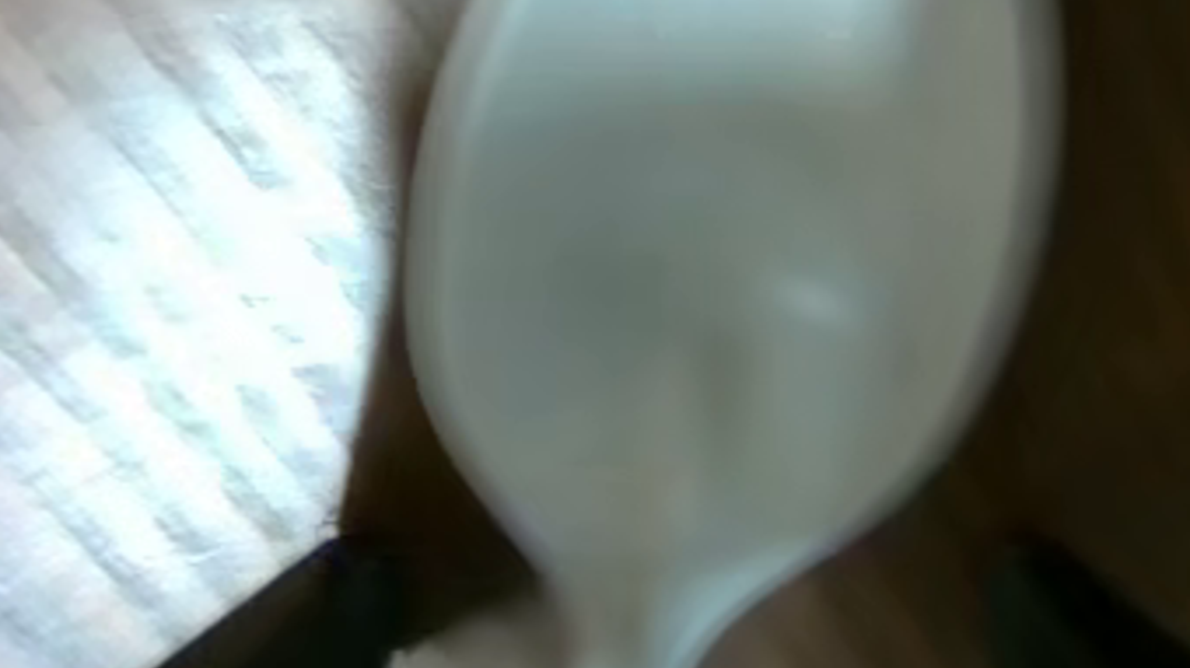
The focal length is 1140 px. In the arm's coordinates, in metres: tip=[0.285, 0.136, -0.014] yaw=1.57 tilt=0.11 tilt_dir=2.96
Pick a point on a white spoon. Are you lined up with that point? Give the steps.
White spoon: pixel (733, 183)
Spot straight below the gripper: (665, 599)
Error right in the image ≈ 0.004 m
Error up in the image ≈ 0.040 m
Image right, in the arm's axes = (cos(yaw), sin(yaw)) = (cos(1.57), sin(1.57)) = (0.001, 1.000)
Image up, in the arm's axes = (-sin(yaw), cos(yaw)) = (-1.000, 0.001)
Move = error right × image right + error up × image up = 0.004 × (0.001, 1.000) + 0.040 × (-1.000, 0.001) = (-0.040, 0.004) m
Target = tip + move = (0.285, 0.136) + (-0.040, 0.004) = (0.245, 0.140) m
Distance to move = √((-0.040)² + 0.004²) = 0.040 m
Lined up (within 0.02 m)? 0.040 ≥ 0.02, so no
